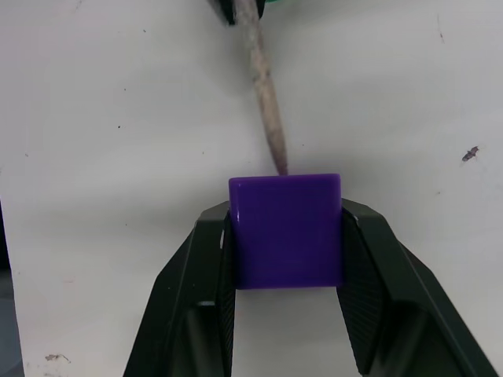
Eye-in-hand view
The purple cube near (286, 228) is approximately 2.7 cm in width.
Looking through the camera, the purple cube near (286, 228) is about 7.8 cm away.
